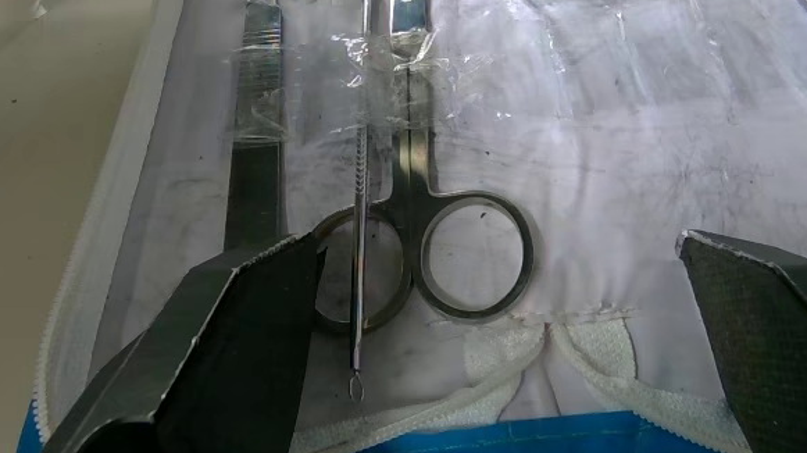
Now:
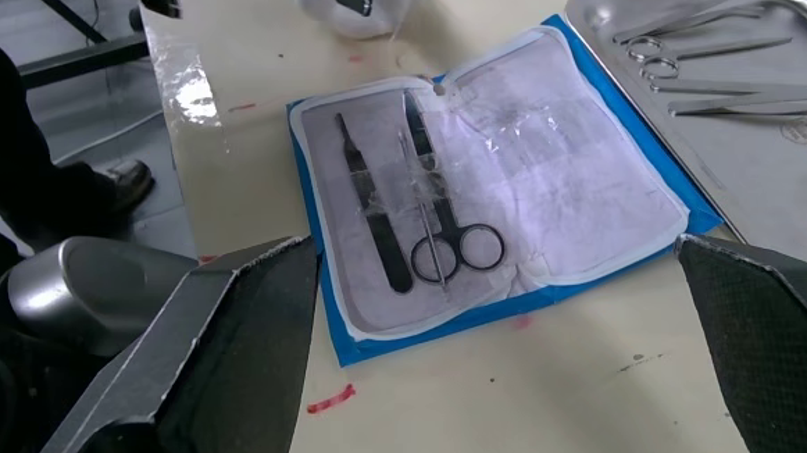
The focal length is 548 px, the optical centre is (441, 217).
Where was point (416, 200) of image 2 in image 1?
[354, 124]
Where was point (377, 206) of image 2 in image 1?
[265, 124]
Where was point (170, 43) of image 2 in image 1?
out of view
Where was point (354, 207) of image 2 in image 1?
[219, 120]
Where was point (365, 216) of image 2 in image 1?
[234, 141]
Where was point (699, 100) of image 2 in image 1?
out of view
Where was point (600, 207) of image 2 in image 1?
[799, 218]
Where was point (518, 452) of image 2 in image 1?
out of view
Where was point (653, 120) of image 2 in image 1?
out of view
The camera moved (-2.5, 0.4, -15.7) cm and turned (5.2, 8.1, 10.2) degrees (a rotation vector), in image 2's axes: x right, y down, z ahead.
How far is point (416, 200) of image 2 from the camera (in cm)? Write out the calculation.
Same point in image 1: (354, 124)
Lens distortion: small
Without the rotation = (354, 124) rotated by (-5.2, -8.1, -10.2) degrees = (263, 196)
Disparity in x = 263 - 416 = -153 px
Pixels from centre = 263 - 441 = -178 px
Depth = (focal length · move right - pixels from centre · move ahead) / disparity = (548 · (-2.5) - (-178) · (-15.7)) / (-153) = (-1370 - 2794.6) / (-153) = -4164.6 / (-153) = 27.2 cm
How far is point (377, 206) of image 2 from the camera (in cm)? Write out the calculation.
Same point in image 1: (265, 124)
Lens distortion: small
Without the rotation = (265, 124) rotated by (-5.2, -8.1, -10.2) degrees = (167, 212)
Disparity in x = 167 - 377 = -210 px
Pixels from centre = 167 - 441 = -274 px
Depth = (focal length · move right - pixels from centre · move ahead) / disparity = (548 · (-2.5) - (-274) · (-15.7)) / (-210) = (-1370 - 4301.8) / (-210) = -5671.8 / (-210) = 27.0 cm
